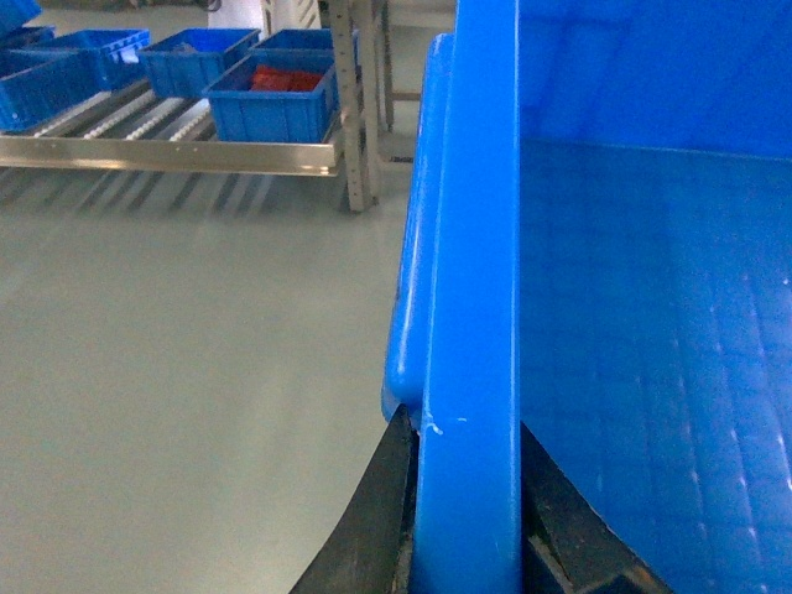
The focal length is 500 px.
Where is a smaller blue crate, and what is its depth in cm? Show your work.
Pixel: (249, 116)
Edges: (209, 98), (335, 98)
Size in pixels = 335 - 209 = 126 px
Actual size ≈ 36.6 cm
Distance = focal length × actual size / size in pixels = 500 × 36.6 / 126 = 145.2 cm
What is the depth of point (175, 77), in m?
1.813
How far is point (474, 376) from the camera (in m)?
0.077
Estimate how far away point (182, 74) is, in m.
1.806
